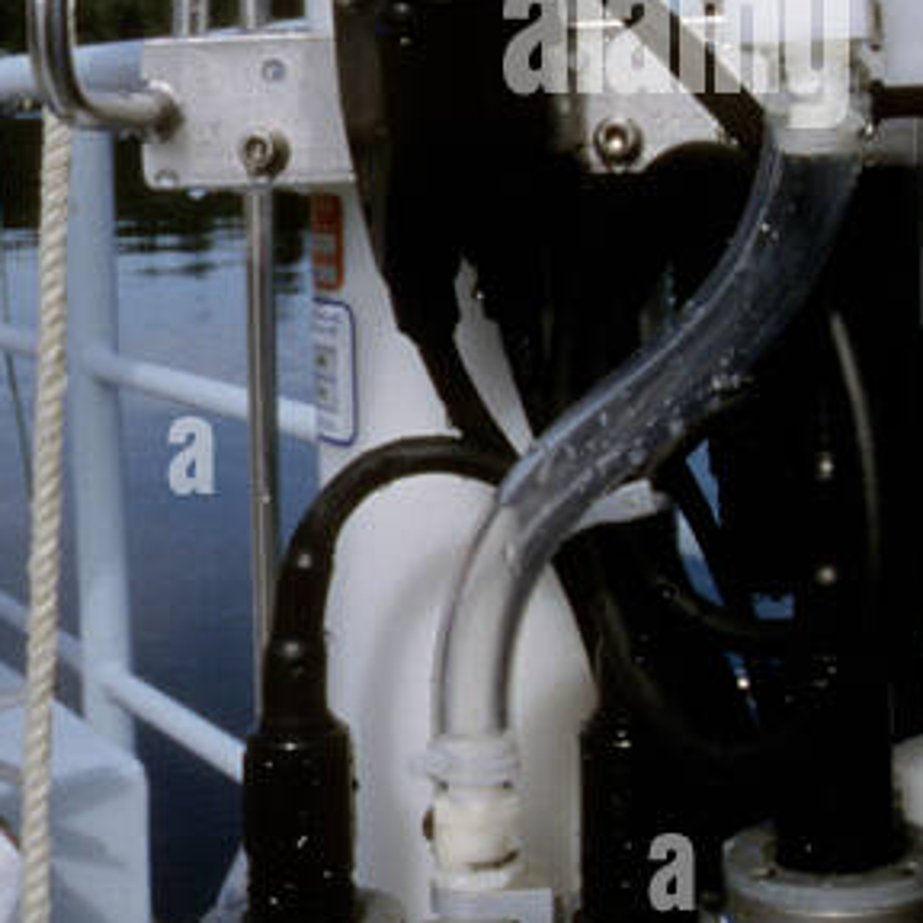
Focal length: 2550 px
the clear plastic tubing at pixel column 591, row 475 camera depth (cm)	65.9
